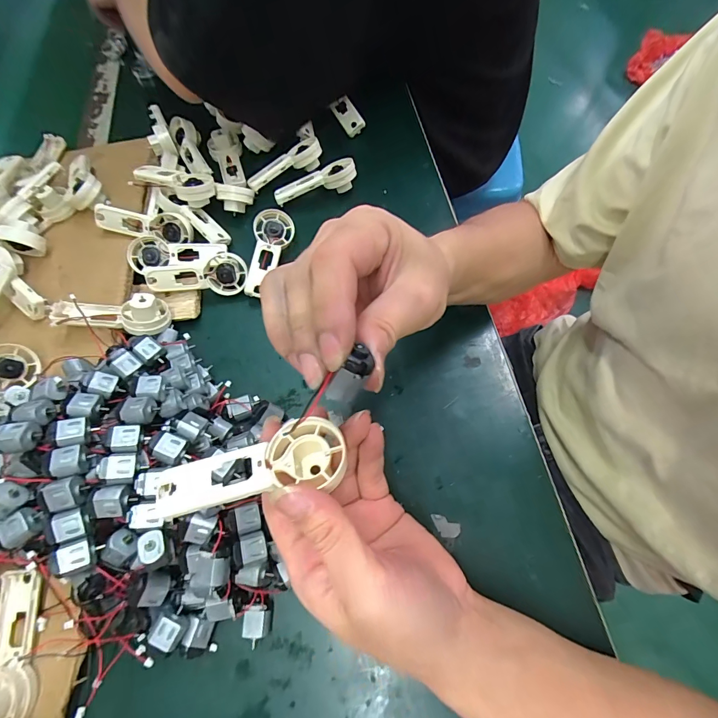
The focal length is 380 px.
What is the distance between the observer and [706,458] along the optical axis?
0.772 feet

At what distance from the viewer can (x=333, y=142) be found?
17.93 inches

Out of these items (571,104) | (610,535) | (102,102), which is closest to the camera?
(610,535)

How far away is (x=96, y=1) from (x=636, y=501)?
2.647ft

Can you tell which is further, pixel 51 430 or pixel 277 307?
pixel 51 430

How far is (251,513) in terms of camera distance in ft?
0.86

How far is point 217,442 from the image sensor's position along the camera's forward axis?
308mm

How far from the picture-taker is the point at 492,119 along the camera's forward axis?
0.60m

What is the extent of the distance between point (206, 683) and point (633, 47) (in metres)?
3.01

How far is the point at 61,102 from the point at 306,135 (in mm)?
617

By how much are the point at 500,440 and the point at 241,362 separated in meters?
0.24

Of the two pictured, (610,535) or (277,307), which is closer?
(277,307)

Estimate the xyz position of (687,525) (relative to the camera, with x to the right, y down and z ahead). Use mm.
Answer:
(232, 117, 273)

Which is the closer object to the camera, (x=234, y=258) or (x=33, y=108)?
(x=234, y=258)

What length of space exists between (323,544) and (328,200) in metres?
0.37

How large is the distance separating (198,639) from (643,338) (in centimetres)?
37.4

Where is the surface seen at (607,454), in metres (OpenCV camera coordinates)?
(0.221, 0.085, 0.343)

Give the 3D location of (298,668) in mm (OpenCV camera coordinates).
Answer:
(-41, 212, 267)

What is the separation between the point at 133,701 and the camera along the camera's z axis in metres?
0.26

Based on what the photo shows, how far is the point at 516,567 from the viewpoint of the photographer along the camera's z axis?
11.24 inches

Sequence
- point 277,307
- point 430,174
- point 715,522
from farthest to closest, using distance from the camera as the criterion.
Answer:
point 430,174
point 715,522
point 277,307

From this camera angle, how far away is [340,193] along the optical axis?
428 millimetres

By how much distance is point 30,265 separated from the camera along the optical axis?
394 millimetres
